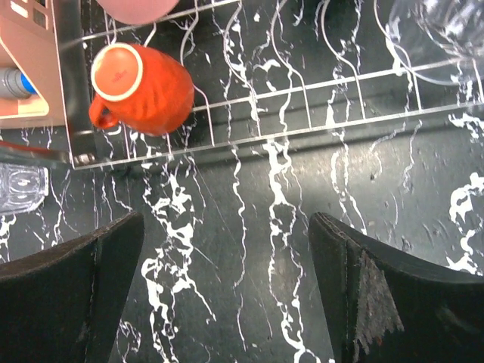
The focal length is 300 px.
> Does the orange cup lie left or right of the jaws?
left
> Report fingertip-to-peach organizer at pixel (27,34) range. I need it in inches.
10.1
> Relative to the hand, does the pink tumbler fall on the left or right?
left
> What is the depth gap between the gripper fingertips and the pink tumbler, along the approach direction only? I need it in inches.
7.1
